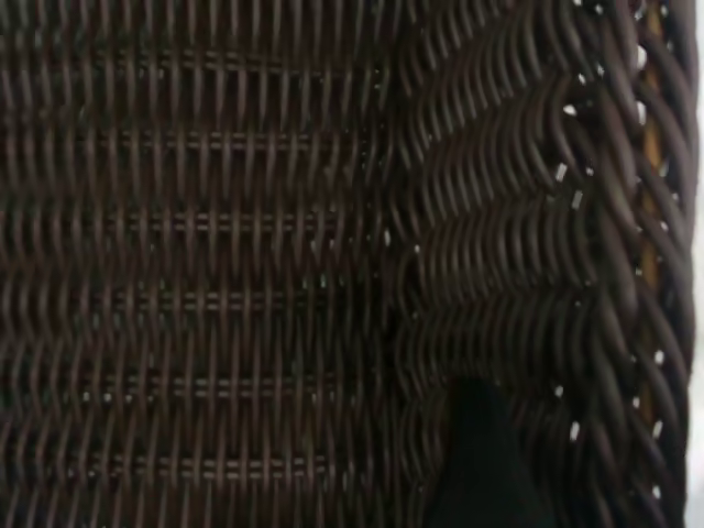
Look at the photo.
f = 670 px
Please report the distance between the lens and pixel (4, 40).
21.2 cm

Estimate, in the real 3D scene, the distance from pixel (284, 97) to pixel (270, 91).
0.5 cm

How far does the camera sit from pixel (284, 97)?
21.6 cm

How far is pixel (188, 106) from where the picture was taken?
21.5 cm

Does pixel (270, 91) sit beyond the 10 cm mark from the camera?
yes

